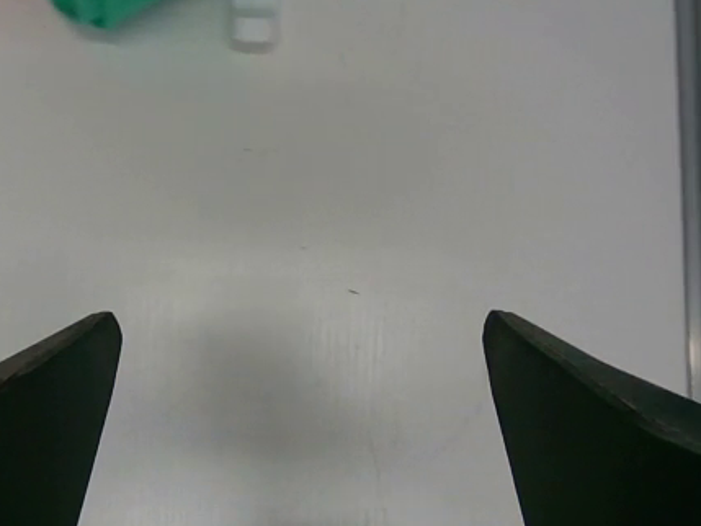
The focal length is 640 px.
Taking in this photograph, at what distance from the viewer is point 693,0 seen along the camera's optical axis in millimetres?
476

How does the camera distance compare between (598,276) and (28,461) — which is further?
(598,276)

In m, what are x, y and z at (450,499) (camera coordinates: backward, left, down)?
(-0.402, -0.061, 0.146)

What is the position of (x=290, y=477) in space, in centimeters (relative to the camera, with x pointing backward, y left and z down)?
(-38.7, 3.7, 13.1)

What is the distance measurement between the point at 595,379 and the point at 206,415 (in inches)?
12.37

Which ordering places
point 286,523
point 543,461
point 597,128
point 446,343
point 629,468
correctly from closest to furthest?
point 629,468 → point 543,461 → point 286,523 → point 446,343 → point 597,128

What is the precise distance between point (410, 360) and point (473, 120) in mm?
165

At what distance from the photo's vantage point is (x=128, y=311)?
38.2cm

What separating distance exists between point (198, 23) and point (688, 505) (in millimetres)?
405

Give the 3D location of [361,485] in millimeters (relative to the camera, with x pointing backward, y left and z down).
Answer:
(-394, -7, 137)

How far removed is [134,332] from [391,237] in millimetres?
171

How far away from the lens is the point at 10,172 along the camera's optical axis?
0.38 meters

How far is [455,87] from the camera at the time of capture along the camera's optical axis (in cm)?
43.2

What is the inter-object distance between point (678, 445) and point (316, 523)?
0.34 metres

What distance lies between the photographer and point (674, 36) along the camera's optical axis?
1.527ft

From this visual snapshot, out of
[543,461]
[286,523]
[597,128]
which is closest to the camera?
[543,461]

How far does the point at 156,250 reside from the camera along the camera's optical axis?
38.9cm

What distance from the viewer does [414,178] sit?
421 millimetres

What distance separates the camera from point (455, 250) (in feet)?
1.38

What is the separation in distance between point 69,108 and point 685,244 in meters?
0.42

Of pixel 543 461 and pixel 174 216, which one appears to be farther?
pixel 174 216

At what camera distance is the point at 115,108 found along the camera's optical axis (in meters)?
0.39

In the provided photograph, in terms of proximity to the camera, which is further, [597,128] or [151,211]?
[597,128]
